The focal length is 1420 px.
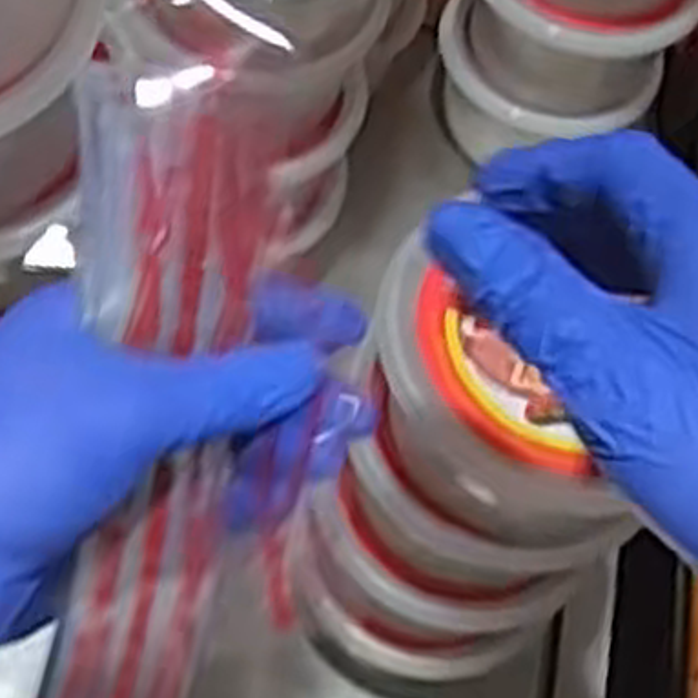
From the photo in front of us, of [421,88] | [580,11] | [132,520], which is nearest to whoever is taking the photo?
[132,520]

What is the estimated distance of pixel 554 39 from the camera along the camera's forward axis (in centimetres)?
73.5

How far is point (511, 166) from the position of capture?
15.33 inches

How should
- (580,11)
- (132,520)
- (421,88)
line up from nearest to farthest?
(132,520), (580,11), (421,88)

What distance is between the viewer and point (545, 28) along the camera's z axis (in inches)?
28.86

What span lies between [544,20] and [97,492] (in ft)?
1.519

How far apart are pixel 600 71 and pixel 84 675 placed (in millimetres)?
481

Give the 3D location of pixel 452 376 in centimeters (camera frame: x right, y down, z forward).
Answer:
(3.2, 0.8, 44.8)

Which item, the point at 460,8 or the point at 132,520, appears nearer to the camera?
the point at 132,520

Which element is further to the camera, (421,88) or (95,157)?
(421,88)

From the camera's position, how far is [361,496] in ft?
1.831

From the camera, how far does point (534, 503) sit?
485 mm

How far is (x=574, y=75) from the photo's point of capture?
748 mm

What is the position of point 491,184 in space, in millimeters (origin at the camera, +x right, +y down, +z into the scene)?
(38, -45, 392)

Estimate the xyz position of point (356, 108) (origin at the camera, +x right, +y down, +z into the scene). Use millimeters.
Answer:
(3, -109, 645)

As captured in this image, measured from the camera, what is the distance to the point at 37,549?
0.341m

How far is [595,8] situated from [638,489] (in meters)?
0.449

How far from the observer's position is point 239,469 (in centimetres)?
38.1

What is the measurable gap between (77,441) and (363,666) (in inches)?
12.08

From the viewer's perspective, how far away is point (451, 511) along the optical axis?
49.3 cm

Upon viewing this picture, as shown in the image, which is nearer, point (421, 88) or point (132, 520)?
point (132, 520)

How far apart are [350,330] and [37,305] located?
0.279ft

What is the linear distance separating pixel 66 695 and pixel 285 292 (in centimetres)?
12.3
